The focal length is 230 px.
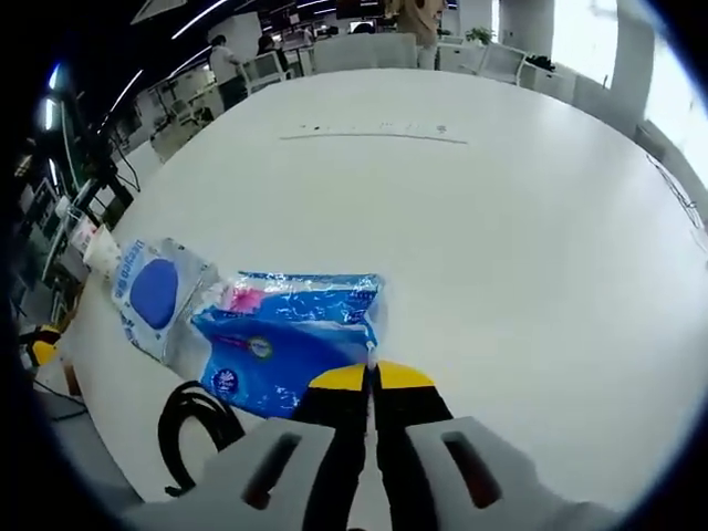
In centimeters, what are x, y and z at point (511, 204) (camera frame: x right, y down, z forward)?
(18.3, -6.9, 24.5)

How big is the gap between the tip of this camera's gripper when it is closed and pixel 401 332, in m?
0.057

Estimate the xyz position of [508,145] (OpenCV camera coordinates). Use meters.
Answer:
(0.256, -0.204, 0.324)

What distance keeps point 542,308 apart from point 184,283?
14.44 inches

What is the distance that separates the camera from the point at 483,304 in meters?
0.184

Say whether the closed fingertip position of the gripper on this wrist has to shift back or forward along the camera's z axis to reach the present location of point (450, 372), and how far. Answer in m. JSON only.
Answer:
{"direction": "forward", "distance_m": 0.030}

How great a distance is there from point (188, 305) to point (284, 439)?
0.698 ft

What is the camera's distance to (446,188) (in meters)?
0.268

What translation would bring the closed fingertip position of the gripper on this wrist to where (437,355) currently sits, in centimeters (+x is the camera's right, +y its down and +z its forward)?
(4.6, 2.0, 3.9)

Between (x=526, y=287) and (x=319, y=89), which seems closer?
(x=526, y=287)

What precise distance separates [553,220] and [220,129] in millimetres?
865

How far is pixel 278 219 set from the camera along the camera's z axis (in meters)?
0.272

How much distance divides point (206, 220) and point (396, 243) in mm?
286

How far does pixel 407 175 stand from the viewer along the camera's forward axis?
0.950 ft

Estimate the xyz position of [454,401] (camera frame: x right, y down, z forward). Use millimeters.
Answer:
(68, 106, 144)

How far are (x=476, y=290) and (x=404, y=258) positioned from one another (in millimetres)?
74

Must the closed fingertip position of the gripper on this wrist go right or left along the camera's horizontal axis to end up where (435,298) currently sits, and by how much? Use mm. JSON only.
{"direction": "right", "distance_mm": 50}

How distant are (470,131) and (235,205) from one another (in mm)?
422

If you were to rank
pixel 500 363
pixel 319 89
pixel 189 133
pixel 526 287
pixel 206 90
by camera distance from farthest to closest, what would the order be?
pixel 189 133, pixel 206 90, pixel 319 89, pixel 526 287, pixel 500 363

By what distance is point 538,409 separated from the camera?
122mm

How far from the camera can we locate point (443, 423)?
6.0 cm

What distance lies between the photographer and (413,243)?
22.8 centimetres

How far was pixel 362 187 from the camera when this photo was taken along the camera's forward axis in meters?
0.285

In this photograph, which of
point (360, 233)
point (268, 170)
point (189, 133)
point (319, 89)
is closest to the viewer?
point (360, 233)

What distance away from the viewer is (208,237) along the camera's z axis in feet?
0.903

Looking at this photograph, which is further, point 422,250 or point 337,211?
point 337,211

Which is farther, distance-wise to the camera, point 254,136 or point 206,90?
point 206,90
